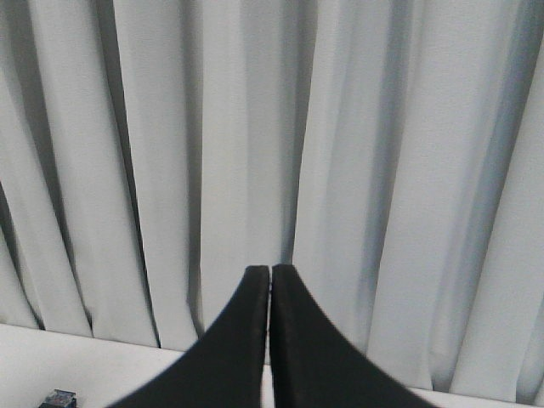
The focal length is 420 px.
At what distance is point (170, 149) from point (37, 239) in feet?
0.873

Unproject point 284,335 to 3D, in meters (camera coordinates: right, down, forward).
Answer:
(0.003, 0.027, 0.080)

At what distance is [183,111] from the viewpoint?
527 mm

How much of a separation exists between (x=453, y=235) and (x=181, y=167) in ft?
1.151

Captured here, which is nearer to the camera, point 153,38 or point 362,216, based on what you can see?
point 153,38

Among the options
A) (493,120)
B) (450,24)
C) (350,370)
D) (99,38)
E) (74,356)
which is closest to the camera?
(350,370)

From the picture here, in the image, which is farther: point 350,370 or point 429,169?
point 429,169

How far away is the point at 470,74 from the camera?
1.416 feet

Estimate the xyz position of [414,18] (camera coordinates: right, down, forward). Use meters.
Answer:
(0.155, -0.188, 0.451)

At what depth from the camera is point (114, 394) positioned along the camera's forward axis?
60.5 centimetres

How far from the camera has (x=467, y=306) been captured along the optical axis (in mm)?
569

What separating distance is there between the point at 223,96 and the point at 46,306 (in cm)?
48.3

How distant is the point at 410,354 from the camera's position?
594 millimetres

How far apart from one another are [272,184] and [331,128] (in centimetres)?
10.8

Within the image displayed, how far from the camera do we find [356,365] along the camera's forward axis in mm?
69

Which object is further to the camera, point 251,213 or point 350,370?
point 251,213

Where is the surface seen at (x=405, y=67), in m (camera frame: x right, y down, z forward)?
(0.155, -0.144, 0.479)

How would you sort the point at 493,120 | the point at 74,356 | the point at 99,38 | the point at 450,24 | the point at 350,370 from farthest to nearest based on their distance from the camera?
the point at 74,356, the point at 99,38, the point at 493,120, the point at 450,24, the point at 350,370

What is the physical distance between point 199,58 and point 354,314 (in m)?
0.410

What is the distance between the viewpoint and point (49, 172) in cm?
60.0

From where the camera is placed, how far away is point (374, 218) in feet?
1.804

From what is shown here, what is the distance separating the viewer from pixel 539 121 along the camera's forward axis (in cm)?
44.0

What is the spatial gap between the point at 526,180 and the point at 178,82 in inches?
16.26
